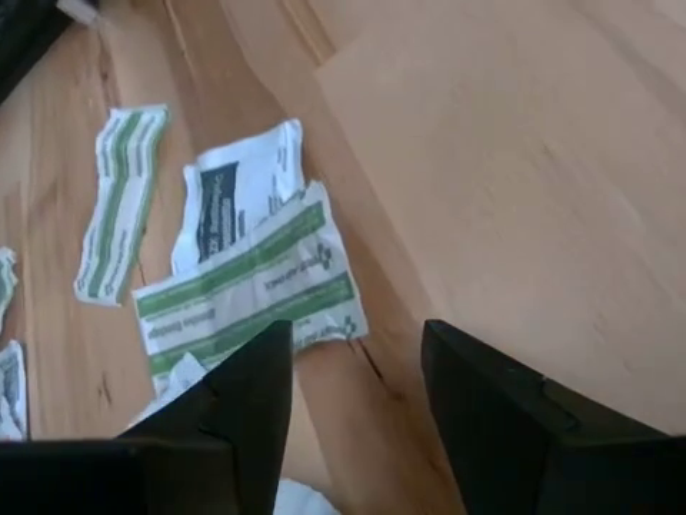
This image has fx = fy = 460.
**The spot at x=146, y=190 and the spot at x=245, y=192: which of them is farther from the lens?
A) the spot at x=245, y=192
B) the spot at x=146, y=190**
B)

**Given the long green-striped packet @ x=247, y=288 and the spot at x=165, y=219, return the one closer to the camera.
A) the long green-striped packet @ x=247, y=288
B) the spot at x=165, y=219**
A)

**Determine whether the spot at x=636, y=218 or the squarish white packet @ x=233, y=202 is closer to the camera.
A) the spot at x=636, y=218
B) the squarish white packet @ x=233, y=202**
A)

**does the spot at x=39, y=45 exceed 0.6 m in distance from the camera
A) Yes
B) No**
B)

